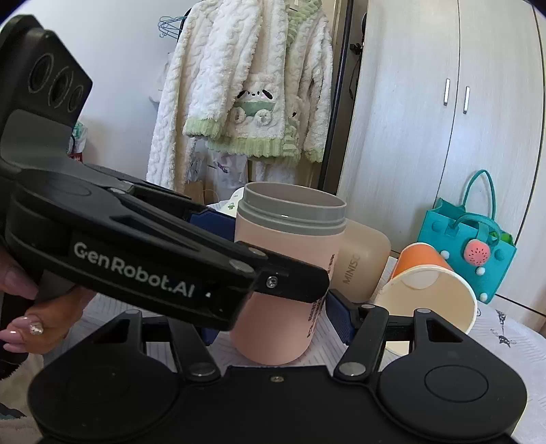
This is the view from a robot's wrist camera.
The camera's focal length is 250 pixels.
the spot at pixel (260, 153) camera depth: 25.5 inches
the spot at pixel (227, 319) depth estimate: 2.7 inches
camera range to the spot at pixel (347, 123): 37.1 inches
